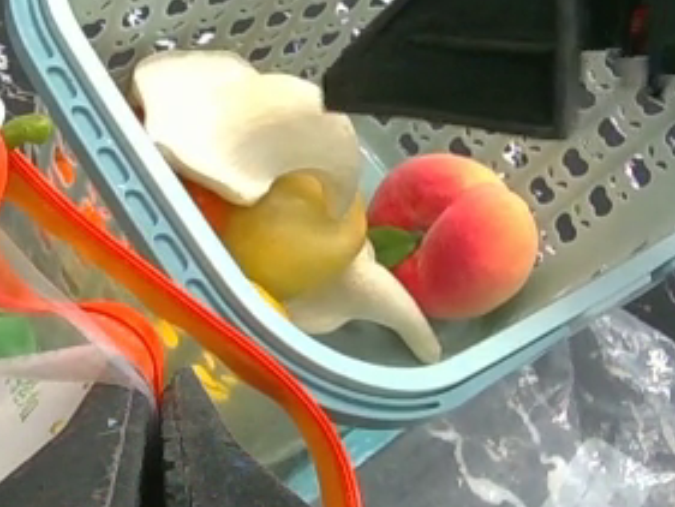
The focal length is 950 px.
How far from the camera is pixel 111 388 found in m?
0.13

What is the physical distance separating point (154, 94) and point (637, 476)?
1.037 ft

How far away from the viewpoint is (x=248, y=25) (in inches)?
16.47

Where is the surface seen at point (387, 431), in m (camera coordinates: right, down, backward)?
(0.013, 0.048, -0.260)

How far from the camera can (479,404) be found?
49.6cm

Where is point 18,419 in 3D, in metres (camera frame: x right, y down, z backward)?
(-0.046, 0.024, -0.132)

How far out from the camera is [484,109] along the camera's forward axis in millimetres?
277

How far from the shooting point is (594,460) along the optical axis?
0.51m

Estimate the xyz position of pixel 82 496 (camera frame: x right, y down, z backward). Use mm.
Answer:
(-25, 24, -90)

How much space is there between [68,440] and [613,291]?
0.842 feet

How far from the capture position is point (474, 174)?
47.1 centimetres

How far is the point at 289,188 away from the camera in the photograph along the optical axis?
0.39m

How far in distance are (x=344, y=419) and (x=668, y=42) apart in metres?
0.13

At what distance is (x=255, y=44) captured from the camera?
435 mm

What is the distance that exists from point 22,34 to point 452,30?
121 millimetres

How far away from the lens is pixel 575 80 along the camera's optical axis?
0.26m

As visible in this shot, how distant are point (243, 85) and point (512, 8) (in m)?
0.14
